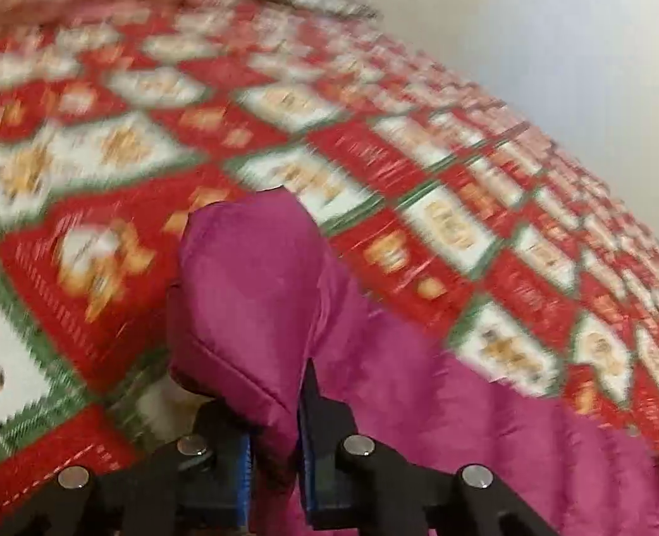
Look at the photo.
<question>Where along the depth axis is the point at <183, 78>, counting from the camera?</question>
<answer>0.366 m.</answer>
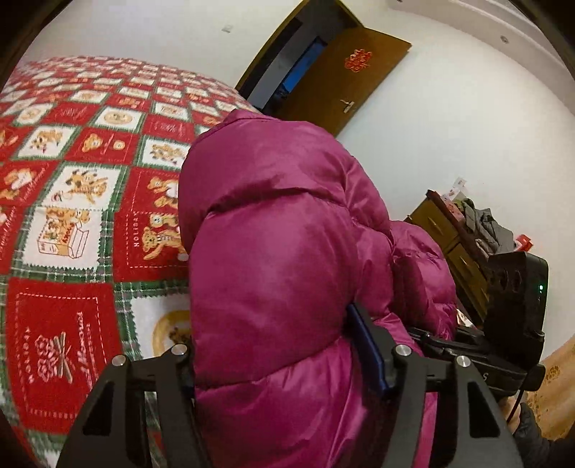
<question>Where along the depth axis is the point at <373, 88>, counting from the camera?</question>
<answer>1.825 m.</answer>
